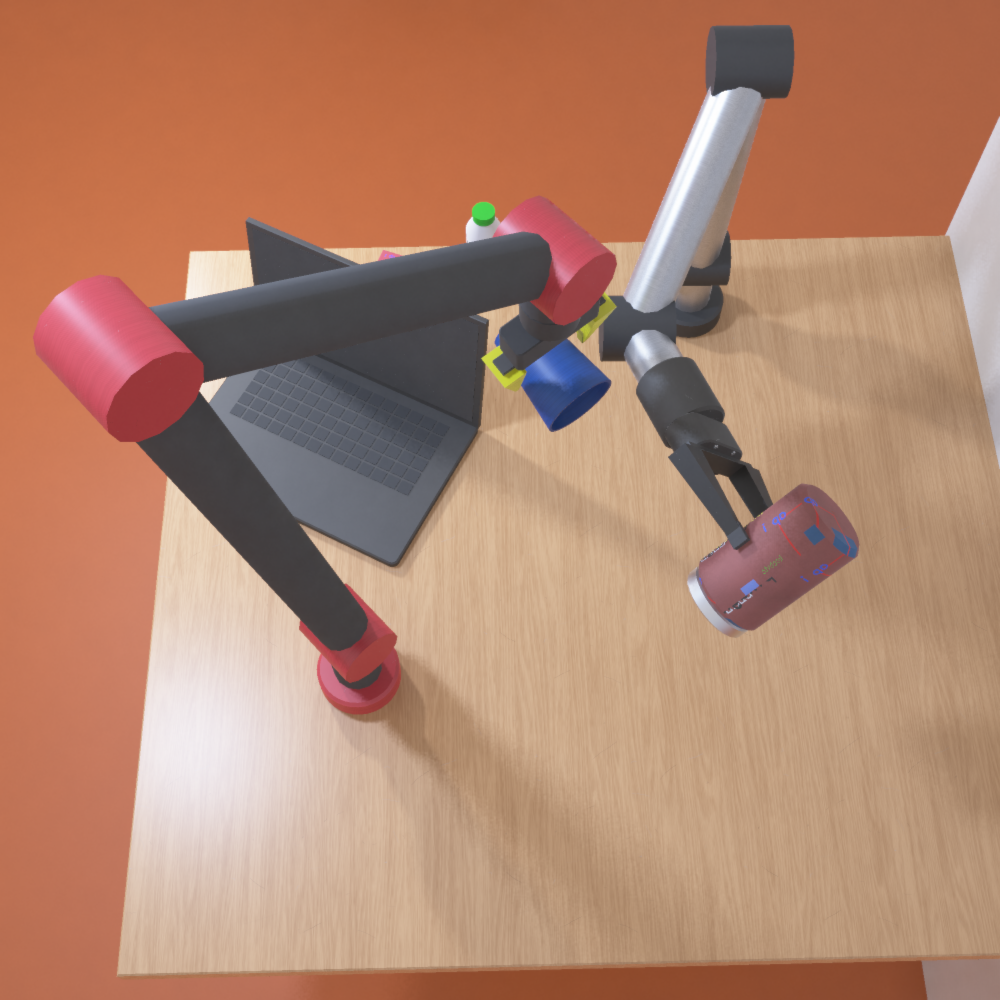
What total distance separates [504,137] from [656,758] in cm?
167.1

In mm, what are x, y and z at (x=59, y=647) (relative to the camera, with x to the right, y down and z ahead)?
(-756, 253, 2326)

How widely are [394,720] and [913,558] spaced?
663 mm

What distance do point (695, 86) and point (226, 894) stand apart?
2060 millimetres

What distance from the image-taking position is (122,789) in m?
2.21

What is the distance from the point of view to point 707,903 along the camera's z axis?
1.48 m

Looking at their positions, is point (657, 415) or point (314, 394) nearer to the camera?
point (657, 415)

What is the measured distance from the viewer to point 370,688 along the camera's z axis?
1.55m

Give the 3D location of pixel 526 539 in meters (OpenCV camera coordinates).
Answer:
(0.033, 0.049, 1.678)

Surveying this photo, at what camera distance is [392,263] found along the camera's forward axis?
98.9cm

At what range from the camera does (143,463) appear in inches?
97.96

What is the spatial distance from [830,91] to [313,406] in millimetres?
1659

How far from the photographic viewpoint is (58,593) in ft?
7.78

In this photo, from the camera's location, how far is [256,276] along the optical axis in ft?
5.63

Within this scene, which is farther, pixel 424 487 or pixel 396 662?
pixel 424 487

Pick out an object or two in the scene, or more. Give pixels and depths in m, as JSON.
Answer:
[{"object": "laptop", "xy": [357, 416], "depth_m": 1.746}]

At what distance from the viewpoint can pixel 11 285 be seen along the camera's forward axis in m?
2.67

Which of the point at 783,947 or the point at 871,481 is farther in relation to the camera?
the point at 871,481
